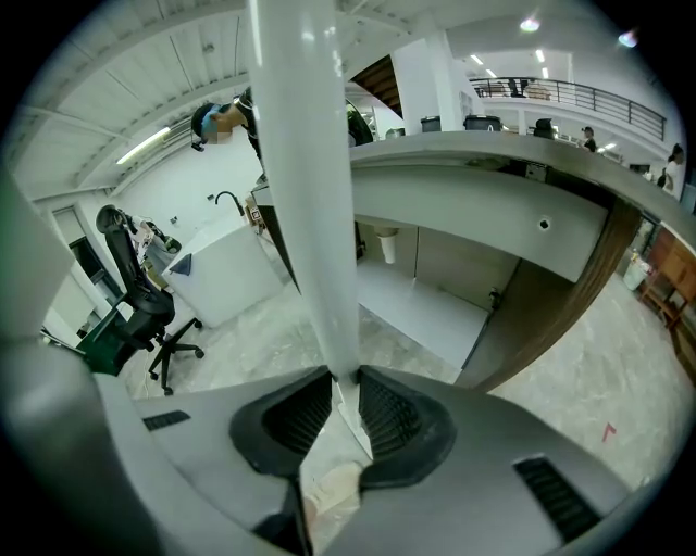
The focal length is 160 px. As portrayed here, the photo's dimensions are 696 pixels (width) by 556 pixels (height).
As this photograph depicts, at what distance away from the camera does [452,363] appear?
432 millimetres

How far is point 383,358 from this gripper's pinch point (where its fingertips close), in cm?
68.5

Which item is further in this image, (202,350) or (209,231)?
(209,231)

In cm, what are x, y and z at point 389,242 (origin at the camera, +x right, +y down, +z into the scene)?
(11.0, -10.8, 41.6)

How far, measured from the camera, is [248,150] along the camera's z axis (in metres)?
2.663

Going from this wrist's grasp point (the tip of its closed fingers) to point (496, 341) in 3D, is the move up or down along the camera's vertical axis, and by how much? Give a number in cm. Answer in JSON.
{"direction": "down", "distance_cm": 13.8}

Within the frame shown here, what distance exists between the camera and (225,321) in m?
1.137

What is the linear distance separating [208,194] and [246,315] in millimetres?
3538

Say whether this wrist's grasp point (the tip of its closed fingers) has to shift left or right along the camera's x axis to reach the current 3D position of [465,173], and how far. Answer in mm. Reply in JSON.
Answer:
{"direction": "right", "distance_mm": 78}

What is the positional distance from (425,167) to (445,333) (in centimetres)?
57.1

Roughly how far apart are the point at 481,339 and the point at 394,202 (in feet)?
1.886

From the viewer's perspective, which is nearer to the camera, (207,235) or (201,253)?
(201,253)

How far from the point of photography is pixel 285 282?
135.2 centimetres

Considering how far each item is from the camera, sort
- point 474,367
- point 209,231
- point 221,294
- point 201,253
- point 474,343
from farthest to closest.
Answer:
point 209,231 > point 221,294 > point 201,253 > point 474,343 > point 474,367

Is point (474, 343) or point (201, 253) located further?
point (201, 253)

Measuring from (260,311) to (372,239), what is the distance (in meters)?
0.950

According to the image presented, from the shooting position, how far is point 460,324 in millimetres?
521

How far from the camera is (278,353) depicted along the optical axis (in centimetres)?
84.4

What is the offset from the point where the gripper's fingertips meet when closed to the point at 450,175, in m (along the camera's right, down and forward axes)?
(0.072, -0.122, -0.024)

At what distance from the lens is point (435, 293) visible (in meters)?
0.654

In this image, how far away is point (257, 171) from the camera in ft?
9.789

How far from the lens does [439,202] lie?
0.100 meters

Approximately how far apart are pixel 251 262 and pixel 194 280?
0.427m

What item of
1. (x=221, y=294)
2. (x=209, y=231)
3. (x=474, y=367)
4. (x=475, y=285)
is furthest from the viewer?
(x=209, y=231)

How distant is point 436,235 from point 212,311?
150.5 centimetres

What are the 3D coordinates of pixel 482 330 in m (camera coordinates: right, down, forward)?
(0.473, 0.165, 0.472)

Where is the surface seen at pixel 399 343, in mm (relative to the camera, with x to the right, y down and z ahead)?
(247, 286, 739)
